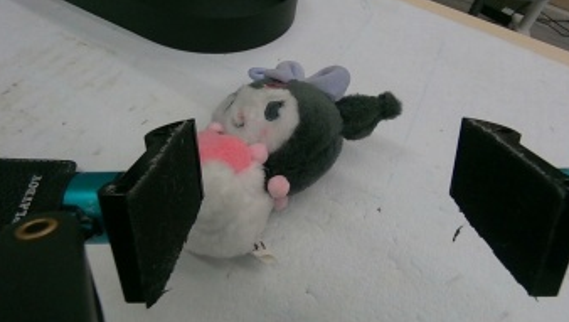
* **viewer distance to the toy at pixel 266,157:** 16 centimeters
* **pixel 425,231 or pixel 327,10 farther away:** pixel 327,10
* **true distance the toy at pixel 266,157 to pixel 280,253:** 5 centimeters
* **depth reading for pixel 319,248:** 18 centimeters
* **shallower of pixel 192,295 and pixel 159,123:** pixel 192,295
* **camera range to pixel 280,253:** 18 centimeters
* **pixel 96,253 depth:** 17 centimeters
